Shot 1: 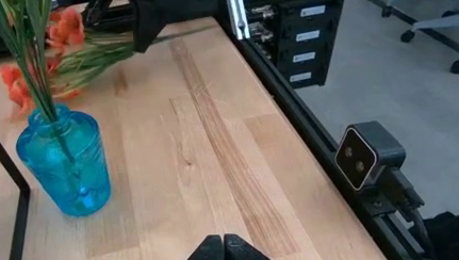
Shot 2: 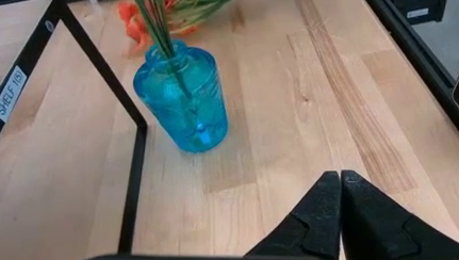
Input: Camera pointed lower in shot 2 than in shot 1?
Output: yes
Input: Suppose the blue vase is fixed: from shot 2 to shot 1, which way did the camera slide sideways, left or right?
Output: right
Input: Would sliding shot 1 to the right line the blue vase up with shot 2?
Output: yes
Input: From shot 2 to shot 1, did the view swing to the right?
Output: yes
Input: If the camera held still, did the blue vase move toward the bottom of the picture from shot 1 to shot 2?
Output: no
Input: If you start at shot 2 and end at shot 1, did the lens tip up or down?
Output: up
